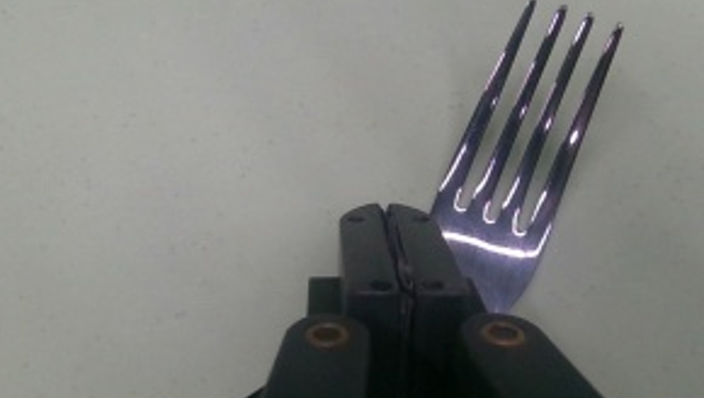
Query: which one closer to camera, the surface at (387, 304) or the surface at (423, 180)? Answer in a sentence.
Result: The surface at (387, 304) is closest.
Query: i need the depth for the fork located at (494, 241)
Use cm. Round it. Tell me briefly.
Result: Somewhere near 11 cm.
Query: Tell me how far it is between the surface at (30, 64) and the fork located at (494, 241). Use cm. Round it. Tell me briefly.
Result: 12 cm
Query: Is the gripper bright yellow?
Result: No, the gripper is black.
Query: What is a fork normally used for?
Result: Picking up and eating food
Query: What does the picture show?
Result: A black robot gripper is in front of a shiny metal fork on a plain, light grey surface.
